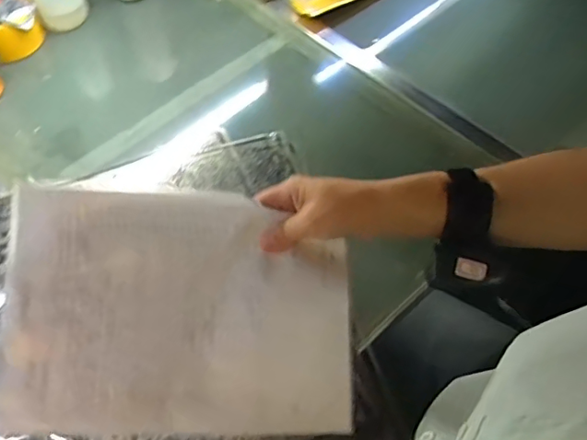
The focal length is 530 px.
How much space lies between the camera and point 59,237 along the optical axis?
46.6 centimetres

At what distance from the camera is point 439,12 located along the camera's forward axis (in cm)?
158.9

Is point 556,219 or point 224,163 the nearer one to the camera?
point 556,219

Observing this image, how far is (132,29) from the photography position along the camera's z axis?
88.3 cm

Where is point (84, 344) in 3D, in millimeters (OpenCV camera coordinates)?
(-184, 110, 462)

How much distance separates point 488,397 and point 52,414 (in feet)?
1.167

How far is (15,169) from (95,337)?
0.319 meters

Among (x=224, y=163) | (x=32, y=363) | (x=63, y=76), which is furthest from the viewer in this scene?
(x=63, y=76)

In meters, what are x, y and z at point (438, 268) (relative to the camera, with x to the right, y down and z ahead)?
(0.124, 0.041, 0.464)

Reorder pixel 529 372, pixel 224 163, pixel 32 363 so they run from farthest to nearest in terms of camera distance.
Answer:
1. pixel 224 163
2. pixel 32 363
3. pixel 529 372

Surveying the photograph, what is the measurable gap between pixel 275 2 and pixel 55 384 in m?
0.662

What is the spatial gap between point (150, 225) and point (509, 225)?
0.321 meters

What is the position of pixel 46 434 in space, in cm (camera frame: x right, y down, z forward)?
(-21.5, 18.7, 45.7)

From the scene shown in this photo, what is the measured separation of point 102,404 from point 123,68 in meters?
0.629

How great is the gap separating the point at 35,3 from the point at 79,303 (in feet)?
1.727

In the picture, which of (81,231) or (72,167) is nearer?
(81,231)

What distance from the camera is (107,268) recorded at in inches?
18.74

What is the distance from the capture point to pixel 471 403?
0.508 m

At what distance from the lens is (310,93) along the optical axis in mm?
889

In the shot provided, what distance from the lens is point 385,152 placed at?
3.119ft

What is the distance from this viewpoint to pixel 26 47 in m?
0.755

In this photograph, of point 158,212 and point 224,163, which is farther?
point 224,163

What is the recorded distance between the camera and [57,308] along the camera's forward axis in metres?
0.462
